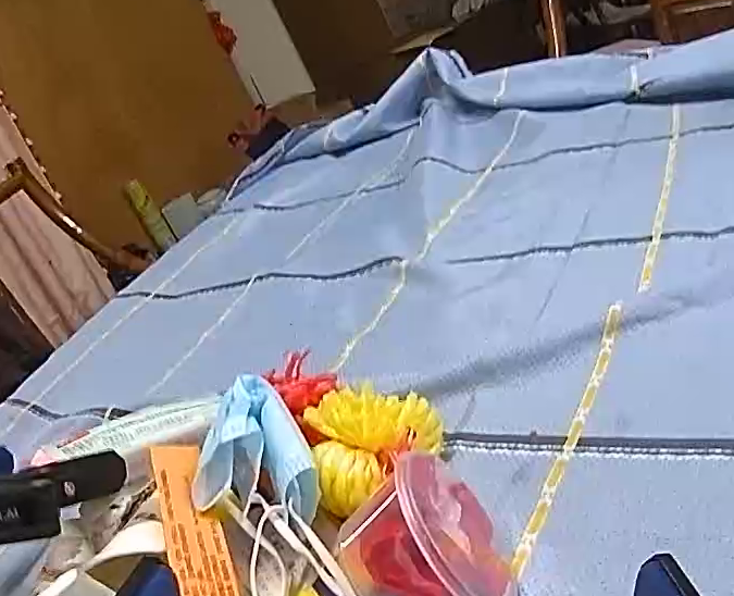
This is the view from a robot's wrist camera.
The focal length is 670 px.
point (x=213, y=189) depth value (inches): 96.2
point (x=60, y=193)–point (x=617, y=471) distance (inches): 83.5
depth margin point (x=393, y=76) over point (x=83, y=504) (inches): 86.4
point (x=60, y=193) depth (from camera) (inches): 78.3
